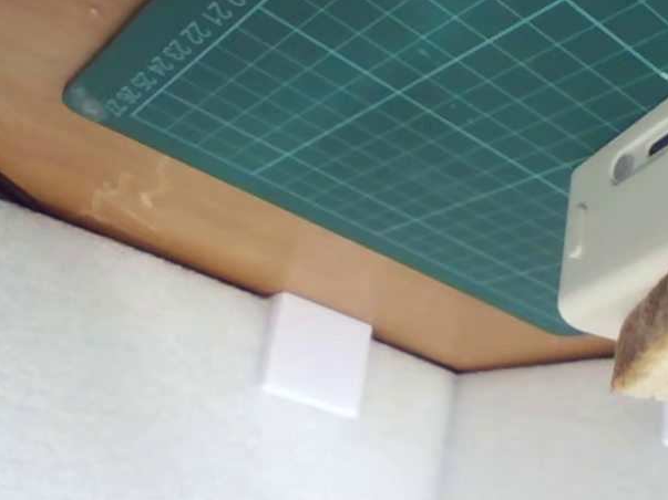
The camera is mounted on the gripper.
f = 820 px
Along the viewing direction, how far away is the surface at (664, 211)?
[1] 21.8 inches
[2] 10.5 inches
2
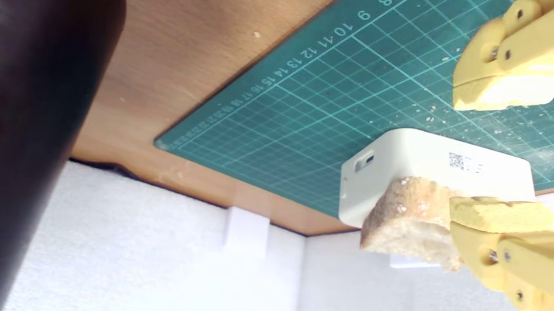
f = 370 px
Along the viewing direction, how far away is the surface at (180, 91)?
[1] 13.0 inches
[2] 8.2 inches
1
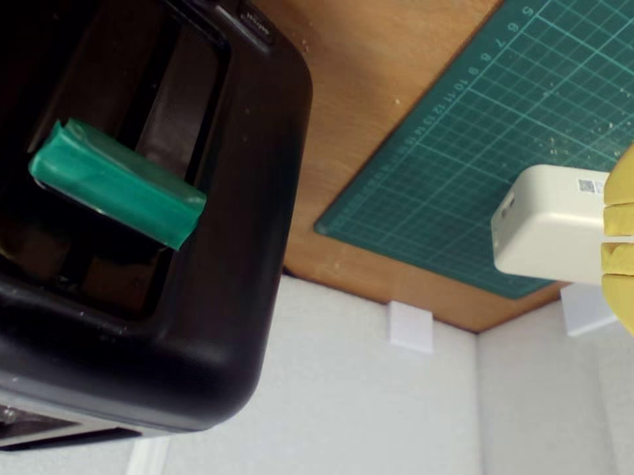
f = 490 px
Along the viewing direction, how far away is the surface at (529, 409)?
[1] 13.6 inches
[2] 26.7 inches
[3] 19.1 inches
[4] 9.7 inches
2
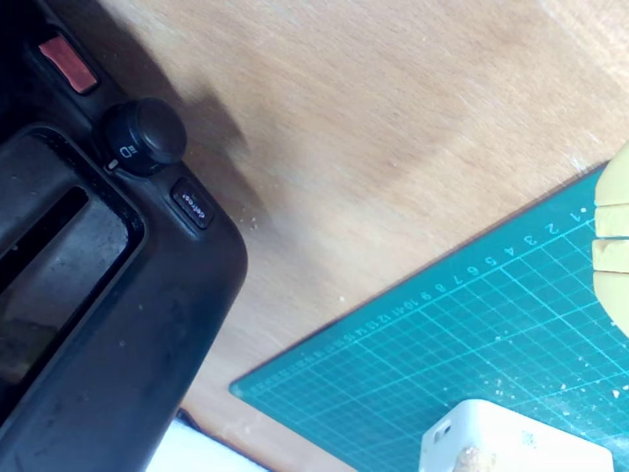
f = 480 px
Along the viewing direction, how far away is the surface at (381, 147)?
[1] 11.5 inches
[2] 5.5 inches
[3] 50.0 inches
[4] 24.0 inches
1
